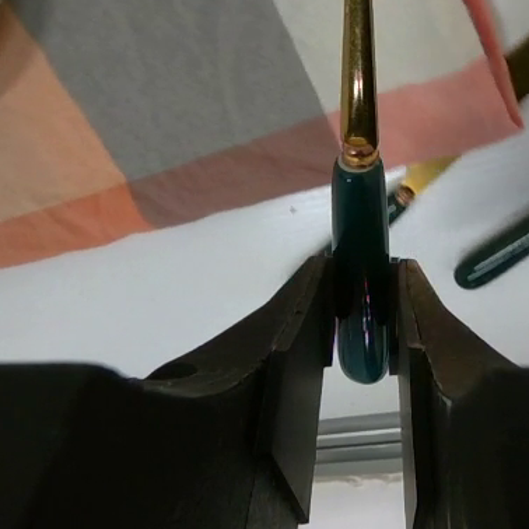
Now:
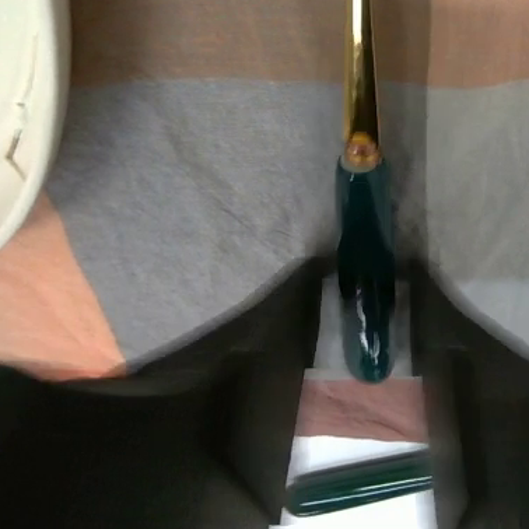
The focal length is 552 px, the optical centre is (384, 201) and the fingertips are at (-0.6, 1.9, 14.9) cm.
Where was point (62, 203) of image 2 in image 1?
[37, 33]
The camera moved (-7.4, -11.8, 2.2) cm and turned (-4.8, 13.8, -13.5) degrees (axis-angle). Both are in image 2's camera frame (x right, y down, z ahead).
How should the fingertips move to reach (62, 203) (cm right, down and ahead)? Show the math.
In image 1: (37, 33)
Lens distortion: small
With the camera's turn undone = (37, 33) rotated by (4.8, -13.8, 13.5) degrees = (-133, -176)
Parallax in y = -176 - 203 = -379 px
Pixels from centre = -176 - 201 = -377 px
Depth = (focal length · move down - pixels from centre · move ahead) / parallax = (552 · (-11.8) - (-377) · 2.2) / (-379) = (-6513.6 - (-829.4)) / (-379) = -5684.2 / (-379) = 15.0 cm
Right of the camera ≈ -8.9 cm
Down from the camera ≈ 0.1 cm
From the fingertips = (right, down, depth) - fingertips = (-8.9, 0.1, 15.0) - (-0.6, 1.9, 14.9) = (-8.3, -1.8, 0.1) cm
Would the fingertips close on that exact spot? no
